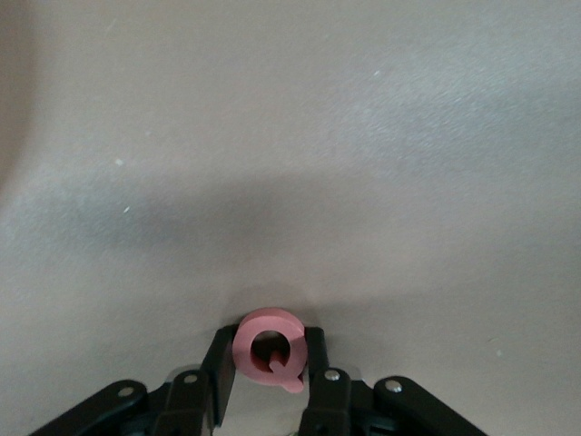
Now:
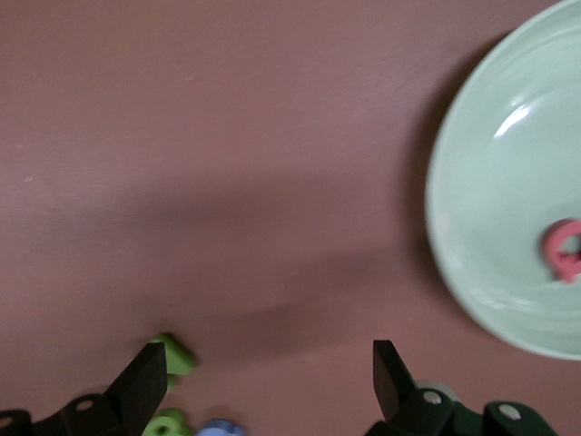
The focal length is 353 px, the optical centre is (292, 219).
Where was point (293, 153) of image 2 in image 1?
[517, 185]
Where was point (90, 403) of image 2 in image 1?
on the gripper
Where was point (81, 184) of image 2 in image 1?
[205, 218]
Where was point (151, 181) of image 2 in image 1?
[307, 217]
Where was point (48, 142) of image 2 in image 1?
[163, 156]
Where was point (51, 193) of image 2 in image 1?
[160, 230]
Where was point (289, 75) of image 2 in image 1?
[522, 75]
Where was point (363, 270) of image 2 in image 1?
out of view
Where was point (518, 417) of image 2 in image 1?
on the gripper
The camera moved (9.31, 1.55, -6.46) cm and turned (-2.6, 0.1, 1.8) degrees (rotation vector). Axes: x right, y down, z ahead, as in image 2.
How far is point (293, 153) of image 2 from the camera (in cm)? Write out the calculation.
Same point in image 1: (517, 185)
Lens distortion: small
Corrected for the turn = (517, 185) rotated by (2.6, -0.1, -1.8) degrees = (516, 162)
Parallax in x = 516 − 293 = 223 px
Pixels from centre = 516 − 292 = 224 px
Depth = (focal length × move right − pixels from centre × move ahead) ÷ parallax = (353 × 9.31 − 224 × (-6.46)) ÷ 223 = (3286.43 − (-1447.04)) ÷ 223 = 4733.47 ÷ 223 = 21.2 cm
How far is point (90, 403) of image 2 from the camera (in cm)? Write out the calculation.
Same point in image 1: it moves with the camera, so can't triangulate
Depth ≈ 10.3 cm
